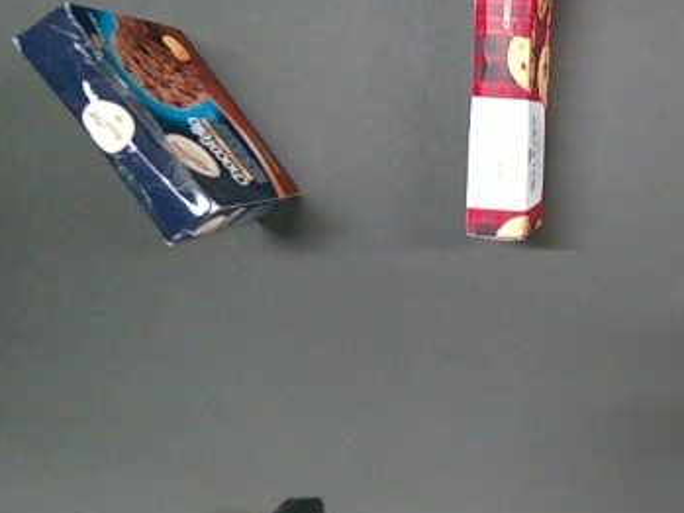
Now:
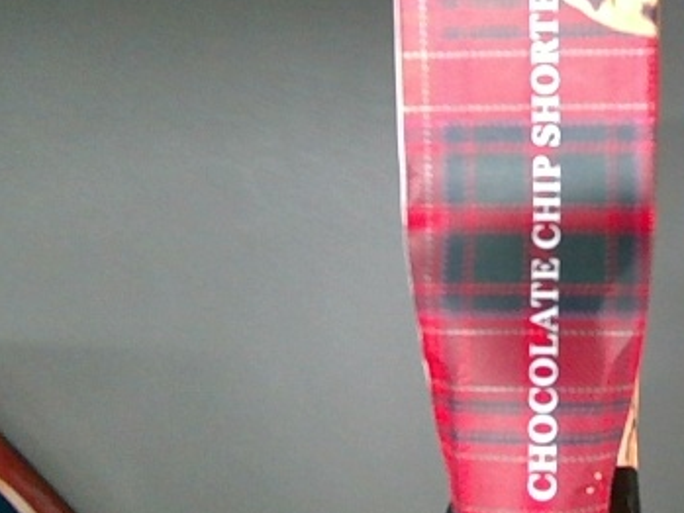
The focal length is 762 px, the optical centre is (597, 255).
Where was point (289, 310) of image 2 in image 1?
[438, 34]
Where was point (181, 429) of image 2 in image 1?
[358, 113]
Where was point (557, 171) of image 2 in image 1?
out of view
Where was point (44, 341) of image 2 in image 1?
[272, 43]
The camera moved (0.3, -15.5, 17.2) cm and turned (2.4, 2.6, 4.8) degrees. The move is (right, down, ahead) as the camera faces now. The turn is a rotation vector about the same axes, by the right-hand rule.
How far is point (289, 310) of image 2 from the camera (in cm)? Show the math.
Same point in image 1: (438, 34)
Lens distortion: small
With the camera's turn undone = (438, 34) rotated by (-2.4, -2.6, -4.8) degrees = (387, 81)
Shift in y = 81 - 310 = -229 px
Pixels from centre = 81 - 255 = -174 px
Depth = (focal length · move down - pixels from centre · move ahead) / shift = (762 · (-15.5) - (-174) · 17.2) / (-229) = (-11811 - (-2992.8)) / (-229) = -8818.2 / (-229) = 38.5 cm
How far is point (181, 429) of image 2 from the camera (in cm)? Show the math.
Same point in image 1: (358, 113)
Lens distortion: small
With the camera's turn undone = (358, 113) rotated by (-2.4, -2.6, -4.8) degrees = (311, 166)
Shift in y = 166 - 429 = -263 px
Pixels from centre = 166 - 255 = -89 px
Depth = (focal length · move down - pixels from centre · move ahead) / shift = (762 · (-15.5) - (-89) · 17.2) / (-263) = (-11811 - (-1530.8)) / (-263) = -10280.2 / (-263) = 39.1 cm
